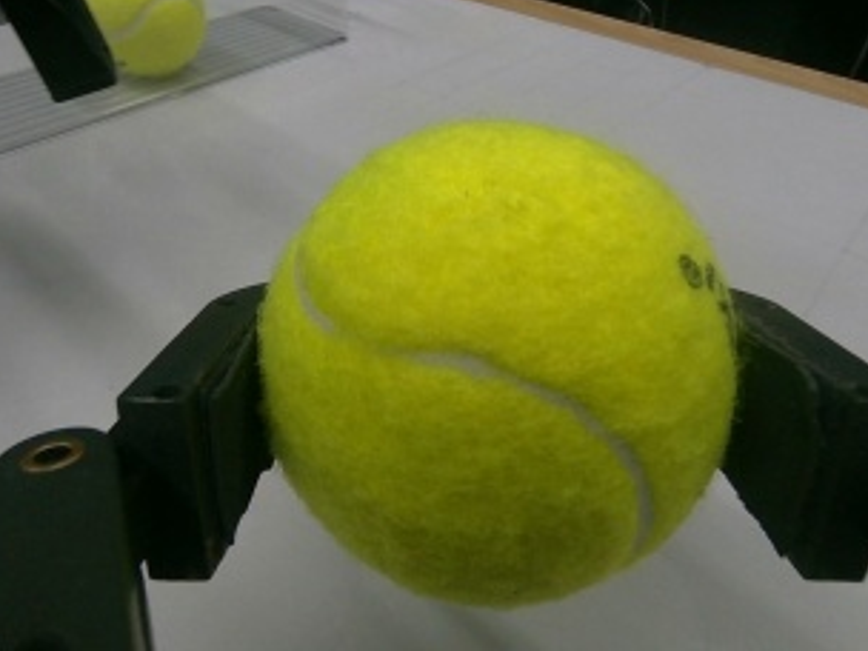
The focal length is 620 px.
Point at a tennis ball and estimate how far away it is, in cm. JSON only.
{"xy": [498, 324], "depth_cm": 5.0}
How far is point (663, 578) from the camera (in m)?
0.145
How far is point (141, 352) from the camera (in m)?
0.196
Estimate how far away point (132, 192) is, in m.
0.265
